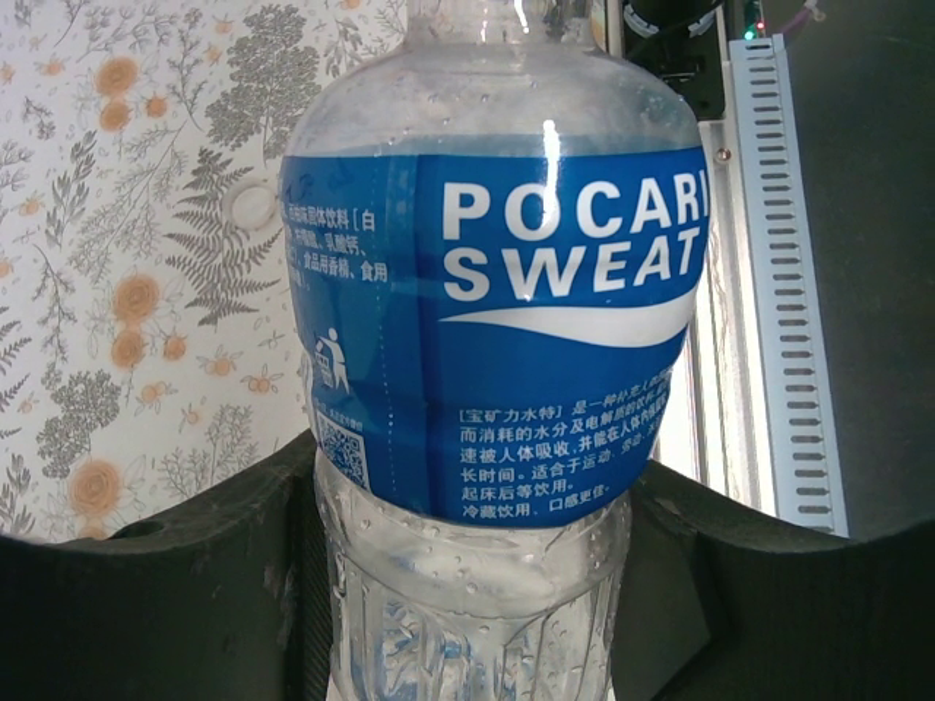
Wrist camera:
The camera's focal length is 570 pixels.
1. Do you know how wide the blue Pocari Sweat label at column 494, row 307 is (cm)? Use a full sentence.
The blue Pocari Sweat label at column 494, row 307 is roughly 5.2 centimetres across.
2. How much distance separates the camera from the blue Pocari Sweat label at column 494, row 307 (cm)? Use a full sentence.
Relative to the camera, the blue Pocari Sweat label at column 494, row 307 sits at a depth of 6.4 centimetres.
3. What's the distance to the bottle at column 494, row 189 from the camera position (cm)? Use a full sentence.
The range from the camera to the bottle at column 494, row 189 is 6.0 centimetres.
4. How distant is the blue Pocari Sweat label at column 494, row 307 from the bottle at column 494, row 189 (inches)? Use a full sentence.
The estimated distance from the blue Pocari Sweat label at column 494, row 307 to the bottle at column 494, row 189 is 0.5 inches.
